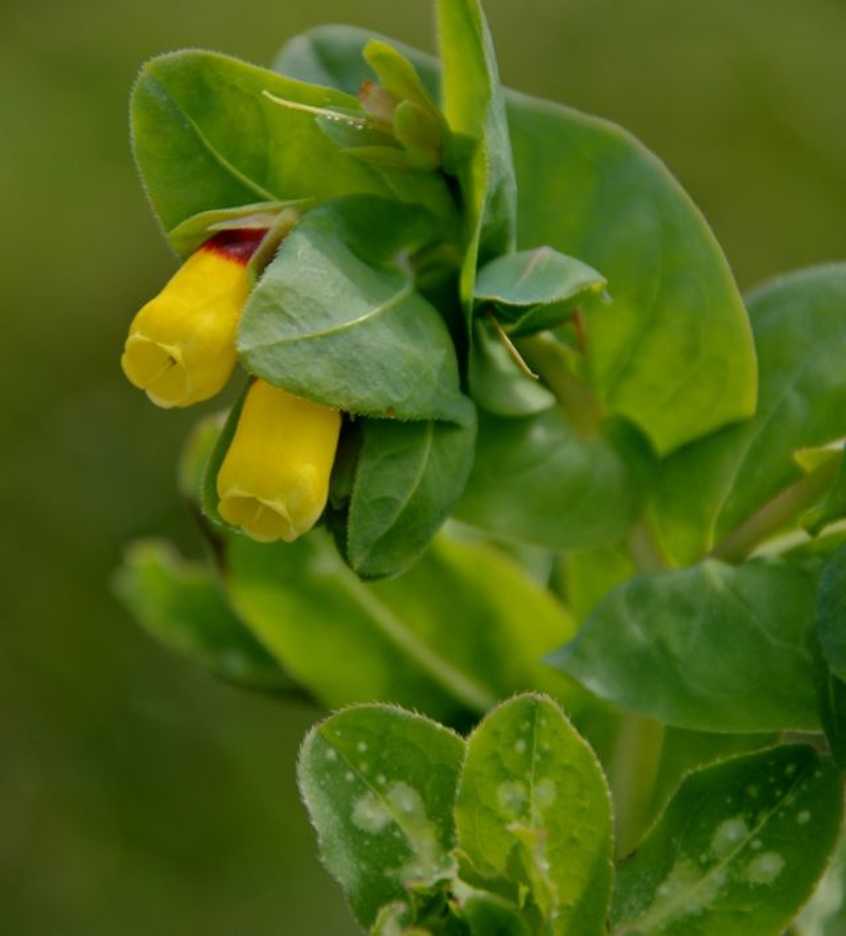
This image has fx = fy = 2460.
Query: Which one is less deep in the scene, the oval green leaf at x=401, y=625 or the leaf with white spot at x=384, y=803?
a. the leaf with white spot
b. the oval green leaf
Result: a. the leaf with white spot
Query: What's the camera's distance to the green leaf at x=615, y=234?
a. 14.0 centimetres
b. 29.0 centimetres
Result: b. 29.0 centimetres
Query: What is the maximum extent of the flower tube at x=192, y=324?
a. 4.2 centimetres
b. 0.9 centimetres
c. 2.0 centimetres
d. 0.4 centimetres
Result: c. 2.0 centimetres
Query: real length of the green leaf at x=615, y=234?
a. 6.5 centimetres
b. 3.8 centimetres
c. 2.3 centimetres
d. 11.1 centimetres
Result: a. 6.5 centimetres
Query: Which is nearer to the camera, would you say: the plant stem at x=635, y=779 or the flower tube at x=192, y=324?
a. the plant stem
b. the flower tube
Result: b. the flower tube
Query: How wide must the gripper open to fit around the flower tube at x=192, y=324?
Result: 1.0 centimetres
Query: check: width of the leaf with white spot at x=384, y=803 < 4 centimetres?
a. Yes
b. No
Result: a. Yes
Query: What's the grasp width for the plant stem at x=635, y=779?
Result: 0.5 centimetres
